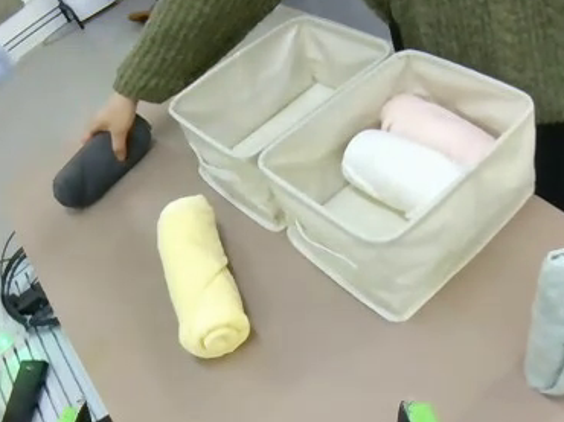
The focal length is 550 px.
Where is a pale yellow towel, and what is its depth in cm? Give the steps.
Pixel: (214, 326)
Endpoints: (167, 288), (227, 269)
Apparent size = √((227 − 167)² + (288 − 269)²) = 63 px
Actual size ≈ 7.8 cm
Distance from the camera = focal length × actual size ÷ apparent size = 550 × 7.8 ÷ 63 = 68.1 cm
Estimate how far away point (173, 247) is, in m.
0.71
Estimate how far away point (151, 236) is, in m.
0.85
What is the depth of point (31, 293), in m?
1.06
